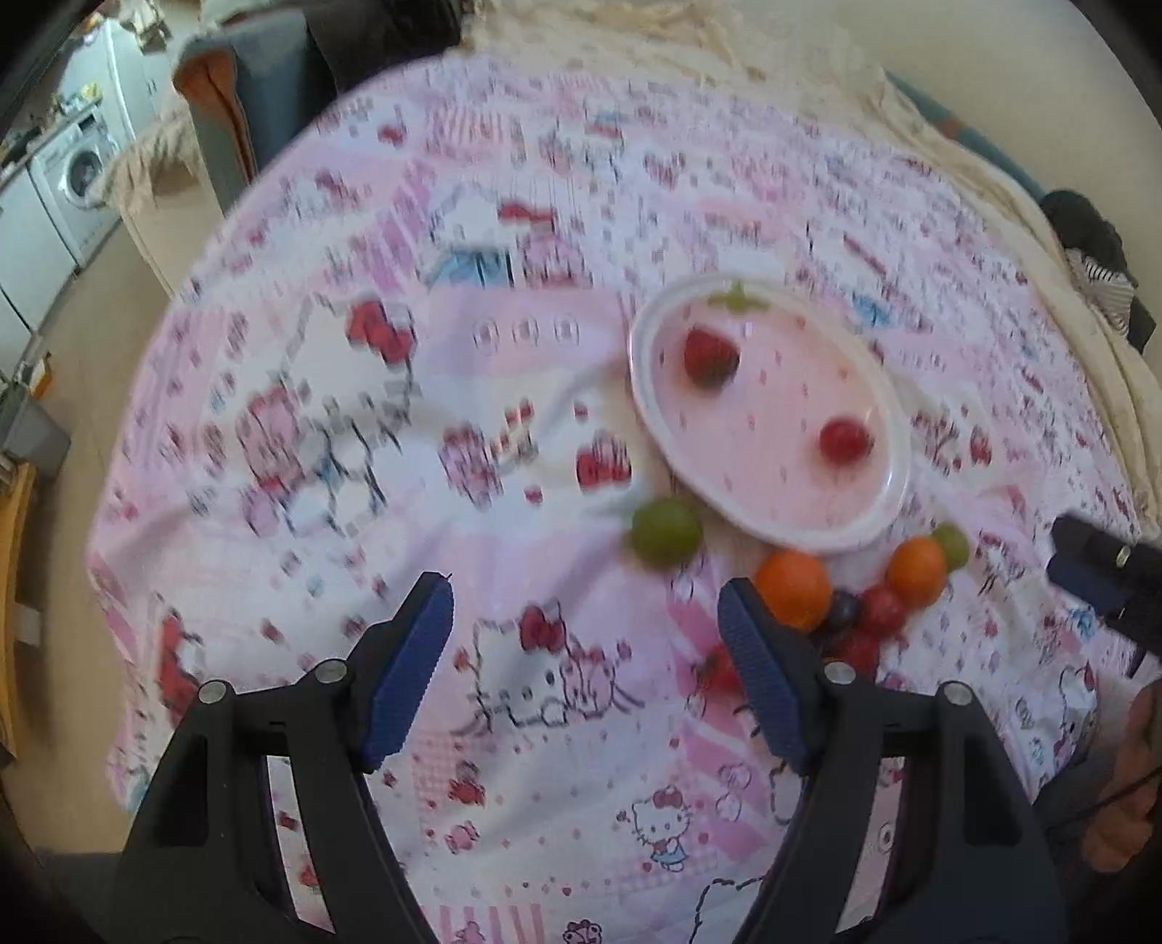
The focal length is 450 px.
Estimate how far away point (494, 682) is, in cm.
15.8
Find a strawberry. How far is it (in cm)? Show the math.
Position in the image: (708, 355)
Opposite edges: (683, 349), (735, 372)
Span in pixels = sqrt((735 - 683)**2 + (372 - 349)**2) = 57 px
True span ~ 3.3 cm
Depth = focal length * true span / span in pixels = 450 * 3.3 / 57 = 26.1 cm
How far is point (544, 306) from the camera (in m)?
0.246
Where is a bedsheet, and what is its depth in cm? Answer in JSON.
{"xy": [381, 385], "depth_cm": 20.5}
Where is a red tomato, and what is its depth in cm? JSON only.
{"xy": [881, 608], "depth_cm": 18.8}
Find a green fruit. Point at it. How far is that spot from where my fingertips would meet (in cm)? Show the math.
Where the fingertips would meet: pixel (583, 582), depth ~ 13.1 cm
Green fruit: pixel (667, 529), depth ~ 19.0 cm
Ahead = object depth - fingertip depth = 19.0 - 13.1 = 5.9 cm
Right of the fingertips ~ 3.6 cm
Down from the fingertips ~ -0.8 cm
Total distance = sqrt(ahead**2 + right**2 + down**2) = sqrt(5.9**2 + 3.6**2 + (-0.8)**2) = 7.0 cm
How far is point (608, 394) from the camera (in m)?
0.237
